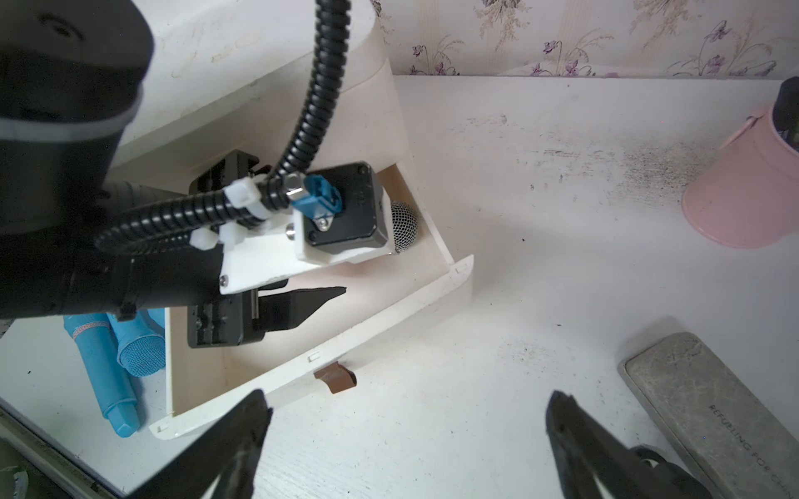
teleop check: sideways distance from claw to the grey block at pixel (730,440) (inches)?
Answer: Probably 10.3 inches right.
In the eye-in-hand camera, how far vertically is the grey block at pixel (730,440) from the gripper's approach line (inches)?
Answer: Go 5.5 inches down.
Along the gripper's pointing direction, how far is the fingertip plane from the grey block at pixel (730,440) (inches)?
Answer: Looks like 2.9 inches.
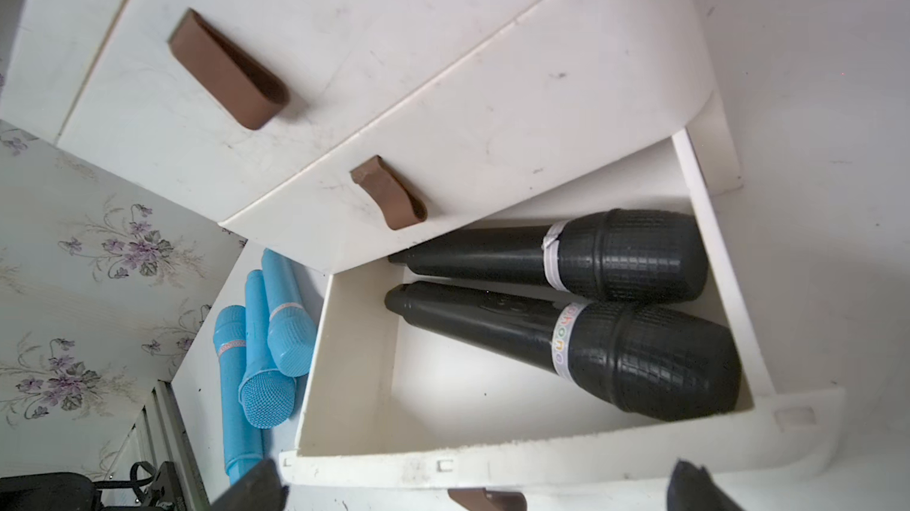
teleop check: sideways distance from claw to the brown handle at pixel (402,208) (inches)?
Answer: Probably 1.2 inches left.
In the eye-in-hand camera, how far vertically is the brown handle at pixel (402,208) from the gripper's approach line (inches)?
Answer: Go 0.9 inches up.
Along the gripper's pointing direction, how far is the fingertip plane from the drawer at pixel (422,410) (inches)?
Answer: Looks like 5.6 inches.
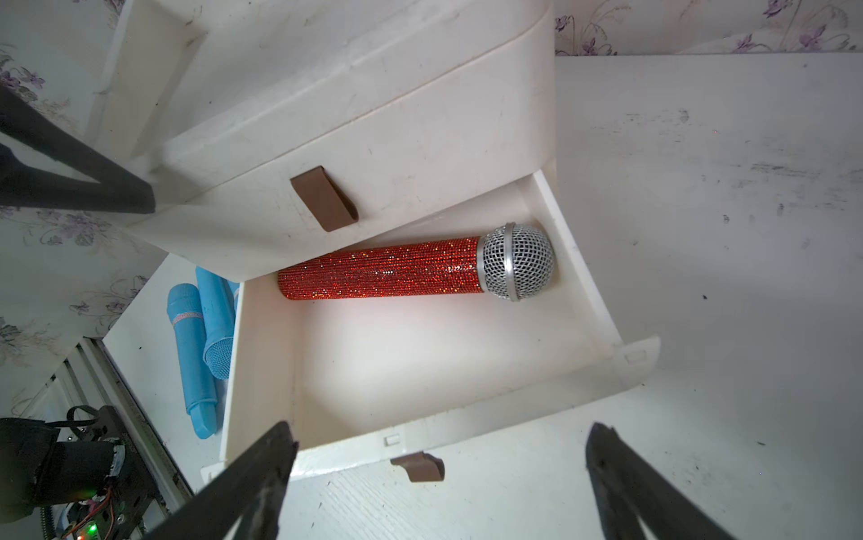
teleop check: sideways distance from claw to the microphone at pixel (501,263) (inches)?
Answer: Probably 1.6 inches right.
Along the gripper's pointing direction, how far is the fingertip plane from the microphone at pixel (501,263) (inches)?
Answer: Looks like 4.5 inches.
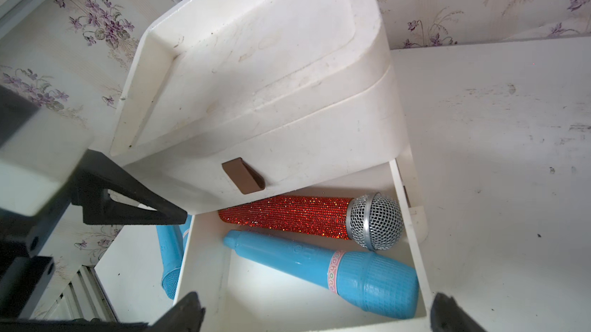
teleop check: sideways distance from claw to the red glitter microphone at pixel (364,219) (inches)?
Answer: Probably 1.8 inches right.
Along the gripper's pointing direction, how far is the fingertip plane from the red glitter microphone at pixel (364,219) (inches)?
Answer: Looks like 4.3 inches.
